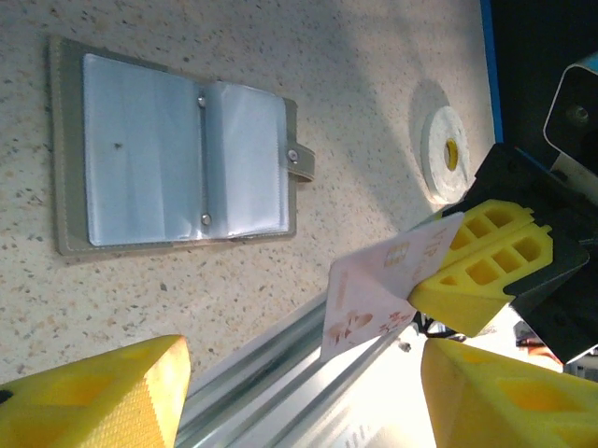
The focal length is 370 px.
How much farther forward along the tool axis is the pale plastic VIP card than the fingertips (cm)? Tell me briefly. Roughly 4.5 cm.
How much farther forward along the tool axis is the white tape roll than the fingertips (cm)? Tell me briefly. Roughly 39.6 cm.
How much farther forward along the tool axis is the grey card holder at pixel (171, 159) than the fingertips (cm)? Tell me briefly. Roughly 13.0 cm.
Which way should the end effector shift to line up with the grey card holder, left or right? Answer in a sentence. I'd say left.
